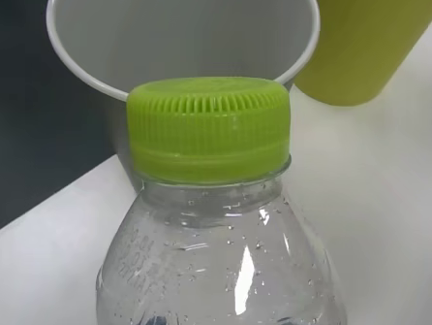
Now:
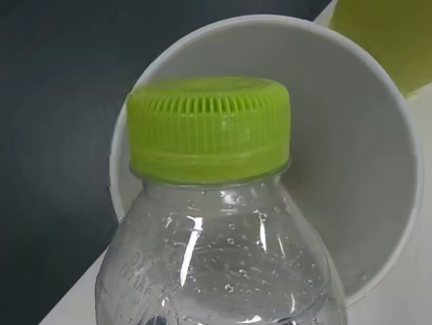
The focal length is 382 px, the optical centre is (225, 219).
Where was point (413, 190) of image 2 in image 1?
[311, 35]
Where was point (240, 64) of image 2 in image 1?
out of view
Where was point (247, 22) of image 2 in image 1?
out of view
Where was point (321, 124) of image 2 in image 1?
[256, 56]
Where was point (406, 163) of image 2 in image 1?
[308, 24]
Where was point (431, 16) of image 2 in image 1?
out of view
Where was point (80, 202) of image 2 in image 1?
[46, 159]
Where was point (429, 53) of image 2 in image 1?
[353, 26]
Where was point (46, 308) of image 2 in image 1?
out of view
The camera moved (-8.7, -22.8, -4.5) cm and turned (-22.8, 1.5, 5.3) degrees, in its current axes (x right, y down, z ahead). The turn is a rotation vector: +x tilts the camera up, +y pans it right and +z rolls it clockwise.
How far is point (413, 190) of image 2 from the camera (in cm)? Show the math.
Same point in image 1: (311, 35)
Lens distortion: small
With the camera's turn undone = (311, 35) rotated by (22.8, -1.5, -5.3) degrees = (297, -222)
Parallax in y = -222 - 190 = -412 px
Pixels from centre = -222 - 219 = -441 px
Depth = (focal length × move down - pixels from centre × move ahead) / parallax = (382 × (-22.8) - (-441) × (-4.5)) / (-412) = (-8709.6 - 1984.5) / (-412) = -10694.1 / (-412) = 26.0 cm
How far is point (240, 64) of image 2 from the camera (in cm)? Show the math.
Same point in image 1: out of view, so can't triangulate
Estimated depth ≈ 29.7 cm
